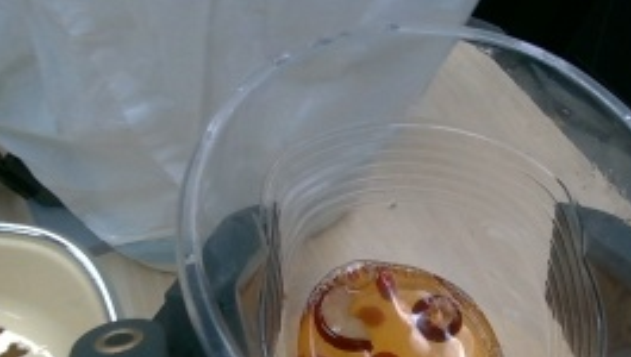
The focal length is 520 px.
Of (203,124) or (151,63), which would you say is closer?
(151,63)

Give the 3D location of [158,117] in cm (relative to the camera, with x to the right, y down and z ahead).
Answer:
(-5.8, -2.2, 20.2)

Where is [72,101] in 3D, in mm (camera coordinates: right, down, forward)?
(-89, -28, 203)

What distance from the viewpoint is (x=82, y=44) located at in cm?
18.3

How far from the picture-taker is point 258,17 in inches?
7.39

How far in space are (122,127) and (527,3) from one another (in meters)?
1.608

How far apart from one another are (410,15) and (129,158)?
0.127 meters

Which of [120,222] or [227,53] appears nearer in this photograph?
[227,53]

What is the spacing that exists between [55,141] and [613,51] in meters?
1.732

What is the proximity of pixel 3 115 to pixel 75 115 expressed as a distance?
0.055 m

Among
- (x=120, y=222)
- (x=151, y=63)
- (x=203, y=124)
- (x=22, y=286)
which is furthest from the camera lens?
(x=120, y=222)

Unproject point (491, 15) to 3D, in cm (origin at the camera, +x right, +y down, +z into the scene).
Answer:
(58.5, -54.0, 168.8)

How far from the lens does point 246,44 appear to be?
19.3 centimetres

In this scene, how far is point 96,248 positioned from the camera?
31.2 centimetres

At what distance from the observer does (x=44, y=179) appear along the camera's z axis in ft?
0.855

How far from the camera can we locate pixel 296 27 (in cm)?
19.4

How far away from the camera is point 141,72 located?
190 mm

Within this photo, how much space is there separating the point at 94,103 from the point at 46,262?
0.208 feet

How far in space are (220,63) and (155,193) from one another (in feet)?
0.252

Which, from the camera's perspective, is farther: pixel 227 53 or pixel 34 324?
pixel 227 53

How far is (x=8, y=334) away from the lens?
16.7 centimetres

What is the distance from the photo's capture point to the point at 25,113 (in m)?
0.231

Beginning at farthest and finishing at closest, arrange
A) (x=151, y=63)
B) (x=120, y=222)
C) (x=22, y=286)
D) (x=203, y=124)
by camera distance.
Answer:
(x=120, y=222), (x=203, y=124), (x=151, y=63), (x=22, y=286)
